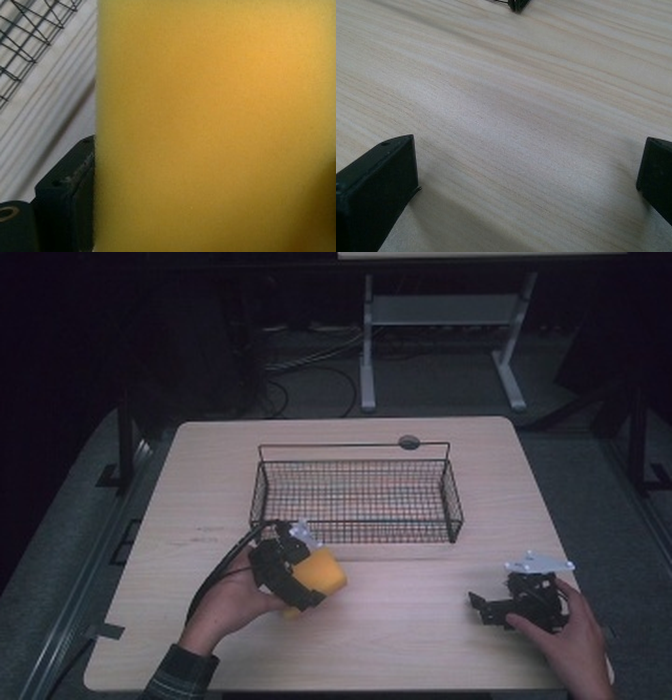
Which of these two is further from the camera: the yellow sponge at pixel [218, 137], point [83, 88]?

point [83, 88]

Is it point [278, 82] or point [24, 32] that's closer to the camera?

point [278, 82]

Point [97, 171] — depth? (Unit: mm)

79 millimetres

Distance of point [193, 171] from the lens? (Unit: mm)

72 millimetres

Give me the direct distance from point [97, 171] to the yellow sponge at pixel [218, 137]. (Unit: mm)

34 millimetres

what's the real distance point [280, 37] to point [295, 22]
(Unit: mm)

5 millimetres

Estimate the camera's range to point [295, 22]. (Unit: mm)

70 millimetres

